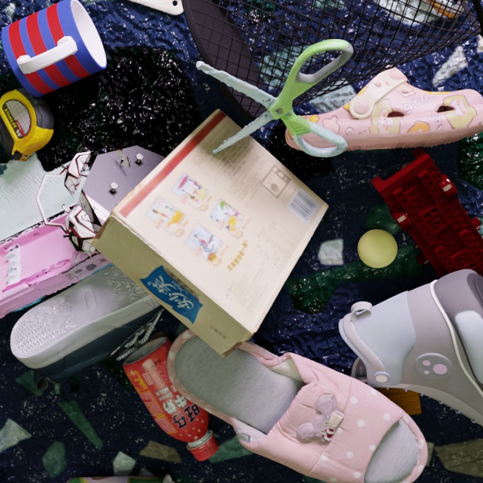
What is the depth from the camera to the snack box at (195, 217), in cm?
62.5
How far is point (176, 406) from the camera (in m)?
0.709
